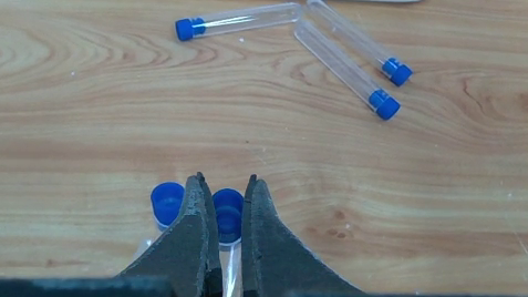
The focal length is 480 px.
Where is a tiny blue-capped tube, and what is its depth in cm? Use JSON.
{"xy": [335, 23], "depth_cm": 32.3}
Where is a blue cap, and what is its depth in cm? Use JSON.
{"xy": [384, 105], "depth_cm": 28.9}
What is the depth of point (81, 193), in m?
0.255
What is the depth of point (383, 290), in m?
0.251
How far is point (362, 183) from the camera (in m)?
0.276
